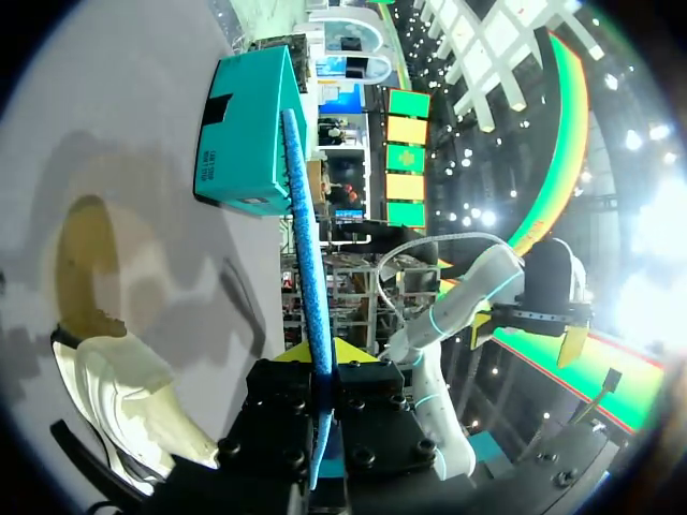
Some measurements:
Estimate the camera's range to the spot at pixel (440, 91).
[a] 4.9 meters
[b] 3.1 meters
a
Work out which of the spot at pixel (447, 146) and the spot at pixel (487, 194) is closer to the camera.
[a] the spot at pixel (487, 194)
[b] the spot at pixel (447, 146)
a
From the camera, how far is the spot at pixel (444, 161)?
[a] 5.8 meters
[b] 3.2 meters
a
